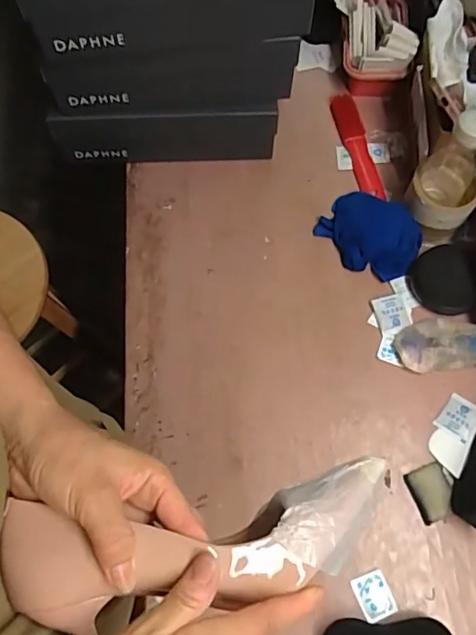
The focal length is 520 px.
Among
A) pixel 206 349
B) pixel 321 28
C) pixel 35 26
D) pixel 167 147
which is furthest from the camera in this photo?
pixel 321 28

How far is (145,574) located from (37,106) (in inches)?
72.12

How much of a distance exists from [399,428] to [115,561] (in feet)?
1.375

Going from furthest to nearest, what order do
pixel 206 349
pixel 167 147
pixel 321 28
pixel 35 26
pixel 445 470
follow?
pixel 321 28 > pixel 167 147 > pixel 206 349 > pixel 445 470 > pixel 35 26

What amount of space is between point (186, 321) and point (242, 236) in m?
0.145

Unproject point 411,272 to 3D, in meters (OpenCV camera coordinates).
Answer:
(0.232, -0.060, 0.689)

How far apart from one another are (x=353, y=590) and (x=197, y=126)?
59.1 centimetres

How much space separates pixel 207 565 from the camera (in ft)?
0.976

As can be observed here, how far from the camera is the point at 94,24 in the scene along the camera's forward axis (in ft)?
1.763

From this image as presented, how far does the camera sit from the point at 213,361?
65.8 cm

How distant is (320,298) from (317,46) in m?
0.426

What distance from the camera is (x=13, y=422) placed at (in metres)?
0.321

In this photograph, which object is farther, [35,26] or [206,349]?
[206,349]

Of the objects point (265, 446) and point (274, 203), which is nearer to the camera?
point (265, 446)

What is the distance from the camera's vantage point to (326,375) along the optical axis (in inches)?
25.57

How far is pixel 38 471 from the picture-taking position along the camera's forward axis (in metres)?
0.308

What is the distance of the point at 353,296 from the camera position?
26.85 inches

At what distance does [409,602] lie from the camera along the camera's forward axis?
21.51 inches

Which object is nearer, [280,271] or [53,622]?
[53,622]

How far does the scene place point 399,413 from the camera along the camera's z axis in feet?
2.047

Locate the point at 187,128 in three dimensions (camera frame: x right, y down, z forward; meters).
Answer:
(-0.067, -0.251, 0.697)

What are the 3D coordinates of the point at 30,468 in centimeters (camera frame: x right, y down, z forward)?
(-12.2, 8.9, 31.1)

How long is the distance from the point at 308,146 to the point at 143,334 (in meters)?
0.369
